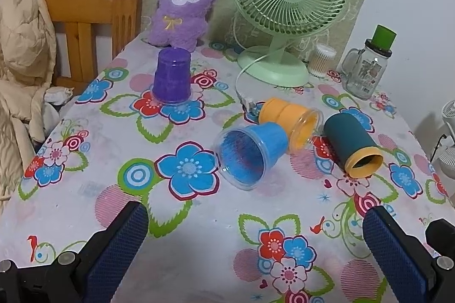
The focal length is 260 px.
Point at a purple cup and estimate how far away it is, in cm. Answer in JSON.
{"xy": [169, 88], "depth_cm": 39.3}
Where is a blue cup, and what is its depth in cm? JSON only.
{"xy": [247, 153], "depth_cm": 34.8}
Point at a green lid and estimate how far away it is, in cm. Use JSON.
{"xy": [383, 39], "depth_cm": 53.2}
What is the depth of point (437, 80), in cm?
74.7
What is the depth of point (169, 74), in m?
0.38
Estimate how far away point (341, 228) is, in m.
0.31
